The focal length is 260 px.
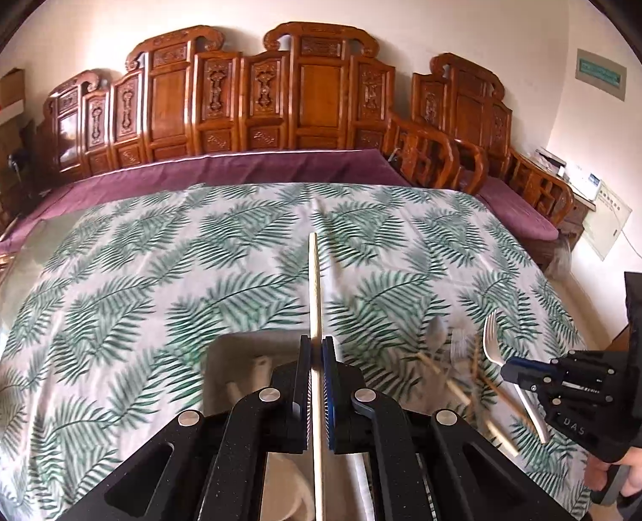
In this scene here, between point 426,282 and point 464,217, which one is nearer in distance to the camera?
point 426,282

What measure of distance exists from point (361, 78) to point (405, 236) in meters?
0.96

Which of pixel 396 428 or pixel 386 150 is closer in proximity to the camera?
pixel 396 428

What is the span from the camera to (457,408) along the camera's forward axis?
0.23m

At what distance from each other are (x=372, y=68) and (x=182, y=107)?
0.88 m

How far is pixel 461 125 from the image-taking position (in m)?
1.12

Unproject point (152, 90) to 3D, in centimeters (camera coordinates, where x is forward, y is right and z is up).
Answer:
(84.7, -79.0, 83.2)

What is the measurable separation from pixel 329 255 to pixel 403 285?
12.0 centimetres

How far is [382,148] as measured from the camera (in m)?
1.14

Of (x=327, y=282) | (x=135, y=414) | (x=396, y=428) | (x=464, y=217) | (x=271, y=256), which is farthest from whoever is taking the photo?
(x=464, y=217)

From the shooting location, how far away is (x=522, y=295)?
37.3cm

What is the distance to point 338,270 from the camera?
0.38 metres

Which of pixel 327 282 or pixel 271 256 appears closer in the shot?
pixel 327 282

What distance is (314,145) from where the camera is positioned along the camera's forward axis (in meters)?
1.12

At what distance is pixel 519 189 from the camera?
1.13 metres

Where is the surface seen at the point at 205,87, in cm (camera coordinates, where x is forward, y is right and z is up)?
(90.5, -51.5, 80.0)

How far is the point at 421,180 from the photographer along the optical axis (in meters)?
0.85

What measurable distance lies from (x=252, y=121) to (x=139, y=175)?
0.55 m

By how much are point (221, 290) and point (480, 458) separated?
1.100 ft

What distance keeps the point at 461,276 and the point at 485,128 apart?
1.28 m

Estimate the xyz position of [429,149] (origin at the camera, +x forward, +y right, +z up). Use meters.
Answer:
(0.795, 0.375, 0.390)

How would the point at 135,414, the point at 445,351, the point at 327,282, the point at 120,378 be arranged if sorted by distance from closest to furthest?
the point at 135,414 → the point at 120,378 → the point at 445,351 → the point at 327,282

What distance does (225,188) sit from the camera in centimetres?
54.3
